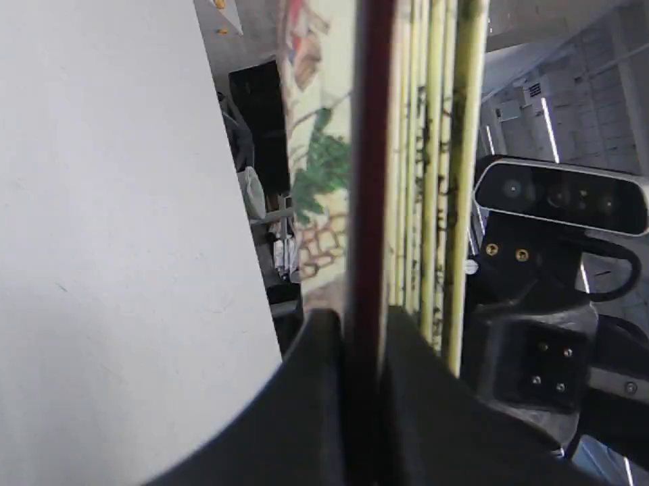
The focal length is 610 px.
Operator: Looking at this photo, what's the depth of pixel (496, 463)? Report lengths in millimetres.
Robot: 66 mm
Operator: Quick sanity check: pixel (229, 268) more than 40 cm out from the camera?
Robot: yep
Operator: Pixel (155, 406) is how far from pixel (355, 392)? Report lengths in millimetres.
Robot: 314 mm
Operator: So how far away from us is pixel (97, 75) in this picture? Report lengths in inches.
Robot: 15.8 in
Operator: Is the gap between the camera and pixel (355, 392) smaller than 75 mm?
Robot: nope
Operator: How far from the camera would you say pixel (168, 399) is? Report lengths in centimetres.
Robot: 40.7 cm
